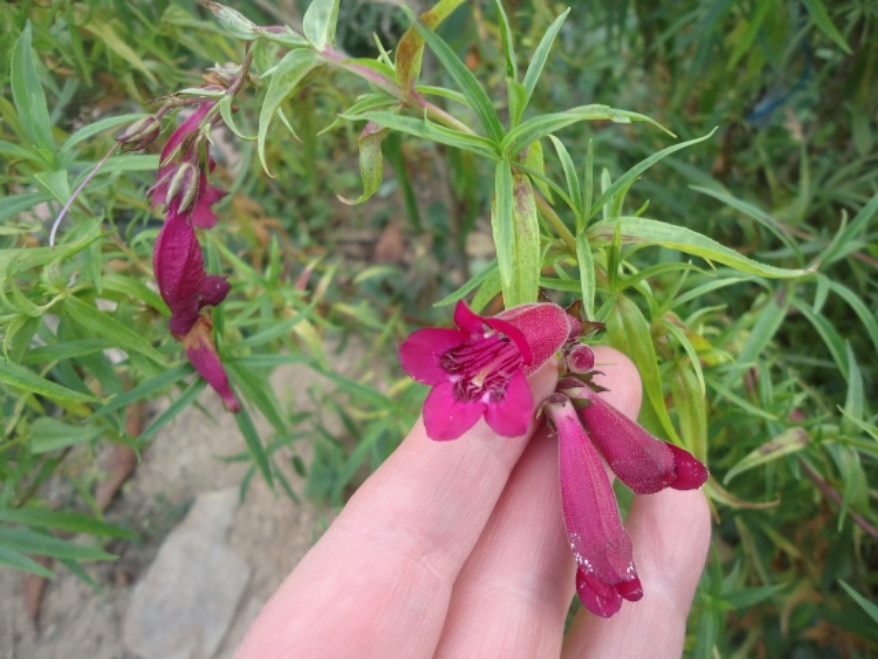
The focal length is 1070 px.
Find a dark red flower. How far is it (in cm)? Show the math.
Position in the image: (483, 367)
Edges: (424, 402), (565, 317)
Size in the image = sqrt((565 - 424)^2 + (402 - 317)^2) = 165 px
True size ≈ 2.8 cm
Distance = focal length * true size / size in the image = 1070 * 2.8 / 165 = 18.2 cm
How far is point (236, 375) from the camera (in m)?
0.226
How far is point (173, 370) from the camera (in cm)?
21.5
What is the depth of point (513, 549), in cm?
22.8
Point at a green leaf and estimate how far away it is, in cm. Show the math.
Position in the image: (682, 243)
Edges: (594, 224), (808, 273)
Size in the image = sqrt((808 - 594)^2 + (273 - 224)^2) = 220 px
True size ≈ 3.7 cm
Distance = focal length * true size / size in the image = 1070 * 3.7 / 220 = 18.0 cm
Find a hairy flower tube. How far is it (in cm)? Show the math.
Position in the image: (591, 516)
Edges: (556, 393), (616, 610)
Size in the image = sqrt((616 - 556)^2 + (610 - 393)^2) = 225 px
True size ≈ 3.9 cm
Distance = focal length * true size / size in the image = 1070 * 3.9 / 225 = 18.5 cm
